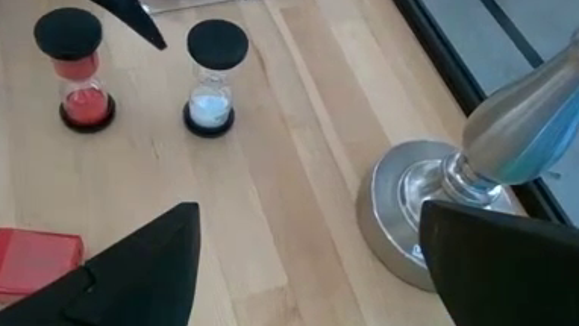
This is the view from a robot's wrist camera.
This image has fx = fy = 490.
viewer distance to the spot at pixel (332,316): 38 cm.
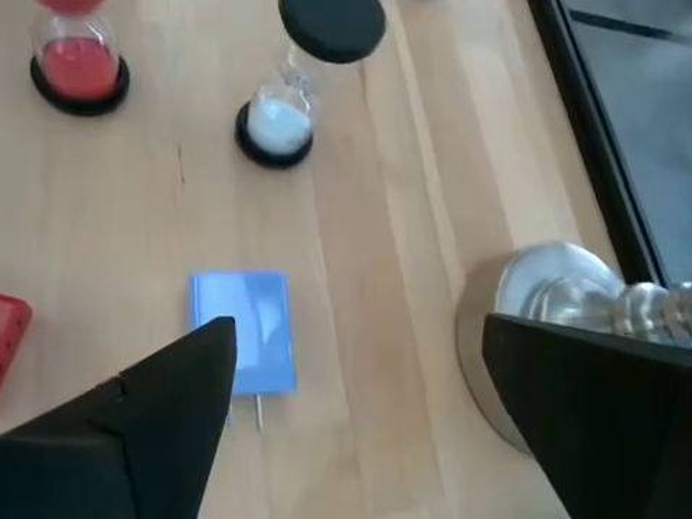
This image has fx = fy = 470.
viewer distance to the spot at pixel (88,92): 23 cm.
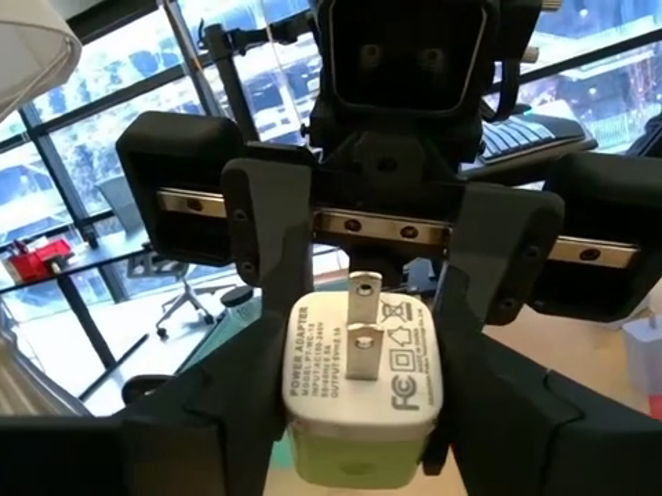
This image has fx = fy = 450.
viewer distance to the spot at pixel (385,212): 17 cm.
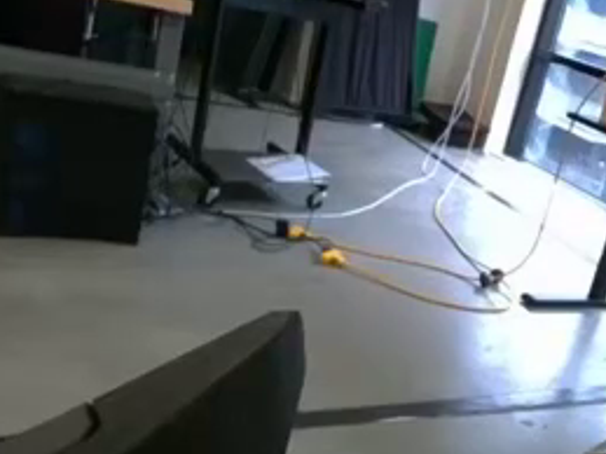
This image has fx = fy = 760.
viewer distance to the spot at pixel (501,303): 295 cm.
